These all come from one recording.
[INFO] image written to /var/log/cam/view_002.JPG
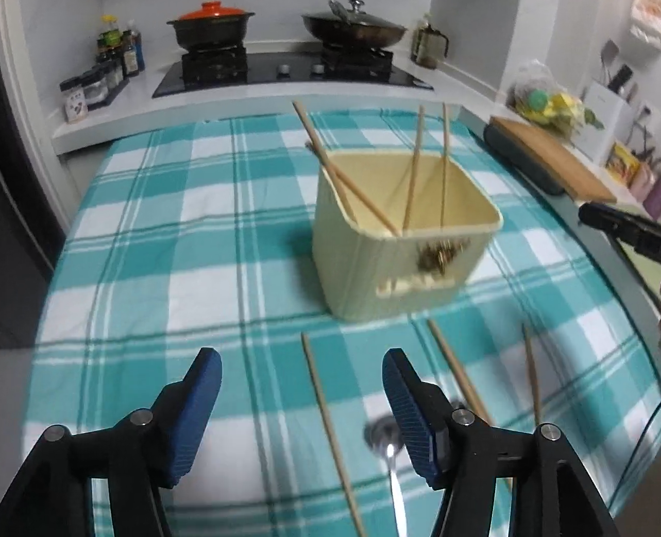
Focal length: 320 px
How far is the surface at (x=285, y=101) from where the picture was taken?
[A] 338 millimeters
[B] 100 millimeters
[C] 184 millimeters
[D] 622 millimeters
D
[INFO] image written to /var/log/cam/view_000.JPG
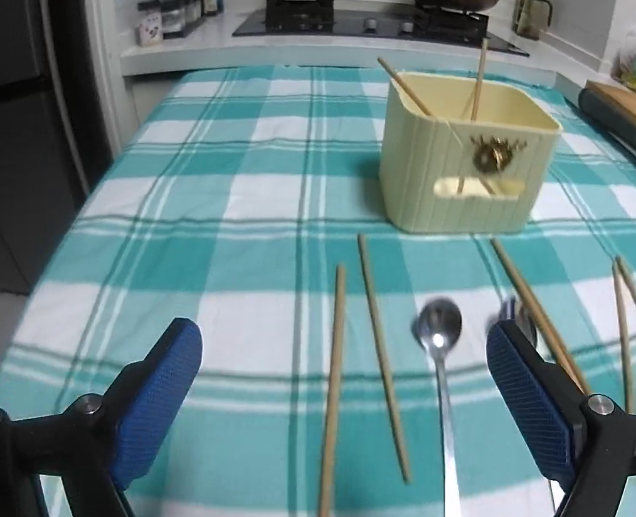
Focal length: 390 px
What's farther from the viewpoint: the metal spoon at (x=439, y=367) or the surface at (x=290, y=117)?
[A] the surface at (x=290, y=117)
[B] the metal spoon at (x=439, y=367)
A
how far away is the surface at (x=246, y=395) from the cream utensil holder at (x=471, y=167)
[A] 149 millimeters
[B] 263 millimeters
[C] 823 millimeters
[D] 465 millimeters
B
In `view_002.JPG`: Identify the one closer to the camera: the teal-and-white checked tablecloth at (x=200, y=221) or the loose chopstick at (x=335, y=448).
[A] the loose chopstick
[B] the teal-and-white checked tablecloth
A
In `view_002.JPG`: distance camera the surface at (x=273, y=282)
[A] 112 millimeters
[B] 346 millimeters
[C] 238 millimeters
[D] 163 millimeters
B
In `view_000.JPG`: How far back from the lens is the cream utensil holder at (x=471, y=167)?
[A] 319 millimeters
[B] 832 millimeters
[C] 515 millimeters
A
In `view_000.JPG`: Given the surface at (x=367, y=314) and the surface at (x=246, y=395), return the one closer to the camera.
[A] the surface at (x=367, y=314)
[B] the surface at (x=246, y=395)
B
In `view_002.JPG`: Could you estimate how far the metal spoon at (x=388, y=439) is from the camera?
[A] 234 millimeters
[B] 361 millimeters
A
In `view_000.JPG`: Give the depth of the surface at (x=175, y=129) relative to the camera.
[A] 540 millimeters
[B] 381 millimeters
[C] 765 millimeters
A
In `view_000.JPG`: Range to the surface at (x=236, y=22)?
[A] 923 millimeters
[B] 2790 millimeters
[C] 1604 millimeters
A
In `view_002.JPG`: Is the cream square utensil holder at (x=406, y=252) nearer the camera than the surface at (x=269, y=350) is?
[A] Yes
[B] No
A
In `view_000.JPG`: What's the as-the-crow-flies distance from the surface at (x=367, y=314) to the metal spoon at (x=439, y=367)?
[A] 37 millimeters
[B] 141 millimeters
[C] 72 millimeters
C
